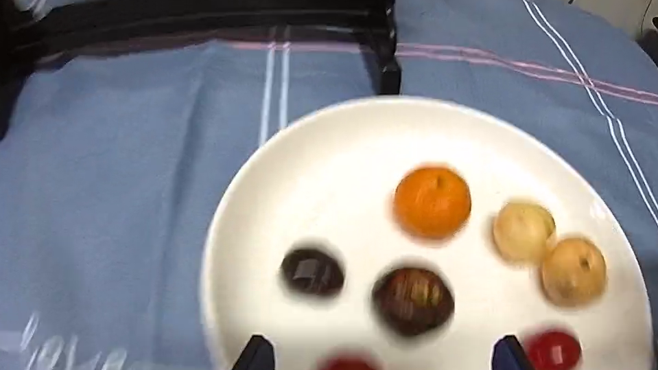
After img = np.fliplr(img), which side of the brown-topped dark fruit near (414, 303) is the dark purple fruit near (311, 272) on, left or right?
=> right
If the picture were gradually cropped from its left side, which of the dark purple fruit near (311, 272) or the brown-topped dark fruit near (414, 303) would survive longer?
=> the brown-topped dark fruit
